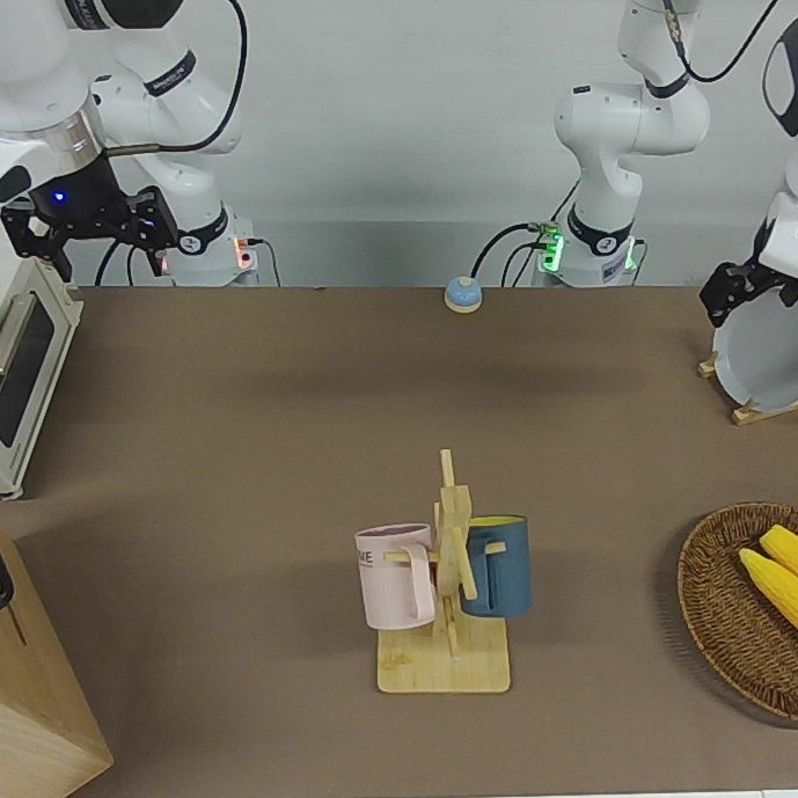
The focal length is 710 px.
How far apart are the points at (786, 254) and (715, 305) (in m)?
0.134
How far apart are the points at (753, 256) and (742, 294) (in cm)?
5.0
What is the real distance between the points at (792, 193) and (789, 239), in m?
0.041
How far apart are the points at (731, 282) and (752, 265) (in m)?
0.030
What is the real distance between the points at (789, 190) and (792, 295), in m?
0.216
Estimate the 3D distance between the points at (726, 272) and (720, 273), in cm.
0.7
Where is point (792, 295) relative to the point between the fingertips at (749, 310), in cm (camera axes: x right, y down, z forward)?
4.3, -1.5, -1.7
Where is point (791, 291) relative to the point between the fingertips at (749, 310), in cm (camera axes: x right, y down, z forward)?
4.0, -2.0, -2.0
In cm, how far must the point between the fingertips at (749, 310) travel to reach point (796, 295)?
5.1
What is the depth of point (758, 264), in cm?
75.1
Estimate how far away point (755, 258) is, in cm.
75.0
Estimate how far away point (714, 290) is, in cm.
78.5
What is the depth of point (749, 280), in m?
0.766
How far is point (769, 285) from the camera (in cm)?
76.8
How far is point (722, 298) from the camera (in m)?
0.776
